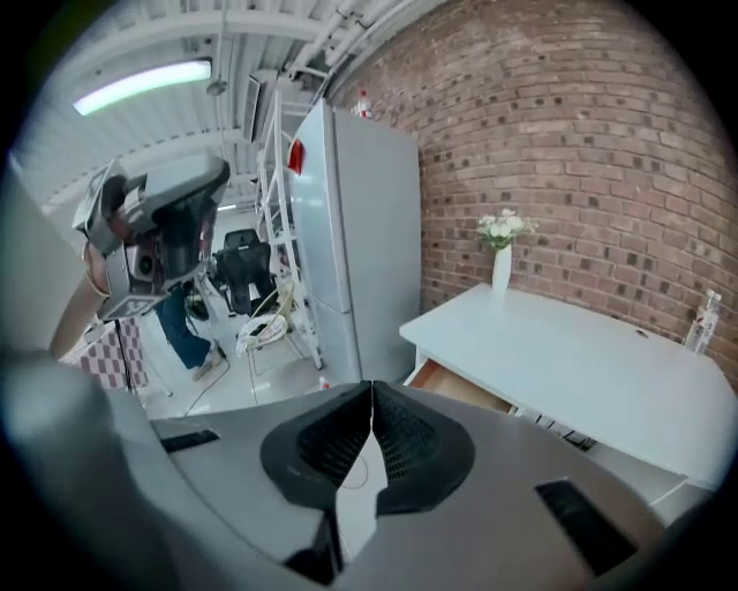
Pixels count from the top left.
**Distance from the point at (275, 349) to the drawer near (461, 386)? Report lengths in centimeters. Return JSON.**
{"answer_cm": 173.5}

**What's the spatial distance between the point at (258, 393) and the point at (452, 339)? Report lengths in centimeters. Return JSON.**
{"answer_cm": 140.7}

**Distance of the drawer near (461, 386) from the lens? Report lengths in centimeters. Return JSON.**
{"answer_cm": 50.4}

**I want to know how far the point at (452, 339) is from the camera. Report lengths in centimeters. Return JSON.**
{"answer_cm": 41.4}

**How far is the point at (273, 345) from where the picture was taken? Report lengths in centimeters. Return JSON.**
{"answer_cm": 168.3}

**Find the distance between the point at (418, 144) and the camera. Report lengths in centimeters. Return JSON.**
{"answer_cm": 80.2}

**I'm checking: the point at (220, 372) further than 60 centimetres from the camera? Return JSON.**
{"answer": true}

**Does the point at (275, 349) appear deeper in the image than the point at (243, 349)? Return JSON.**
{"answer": true}

